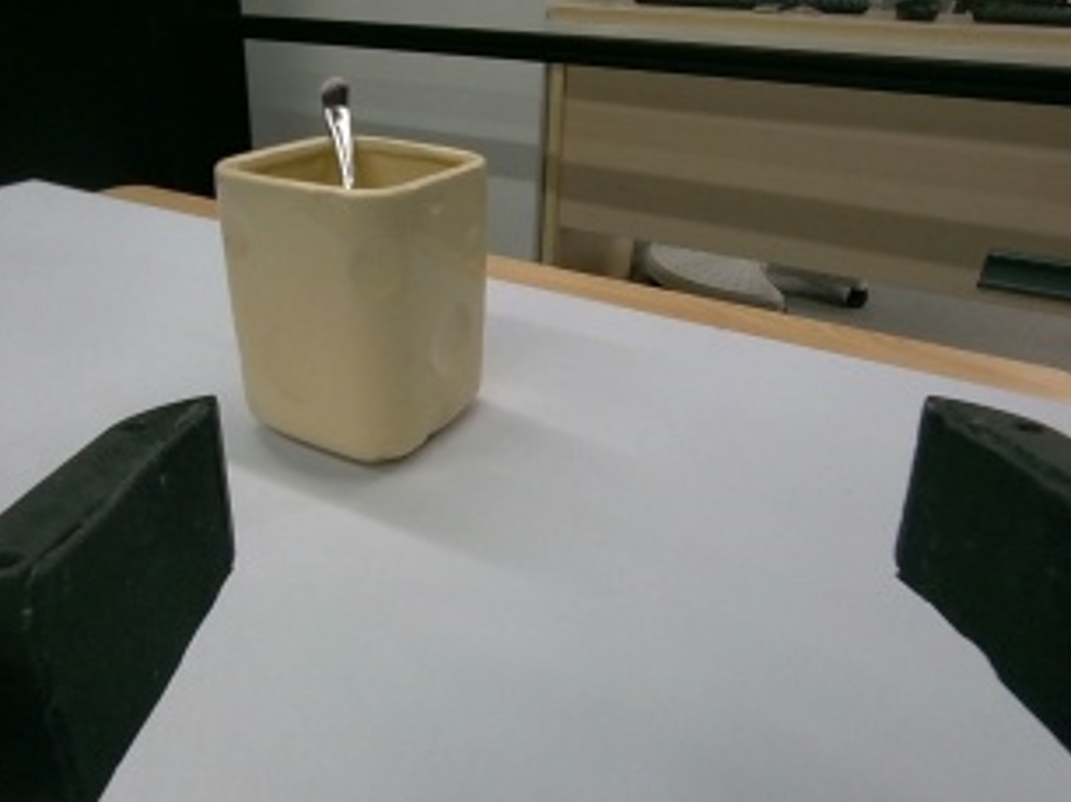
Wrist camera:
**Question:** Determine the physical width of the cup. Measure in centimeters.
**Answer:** ~9.5 cm

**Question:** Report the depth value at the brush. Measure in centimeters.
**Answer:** ~31.6 cm

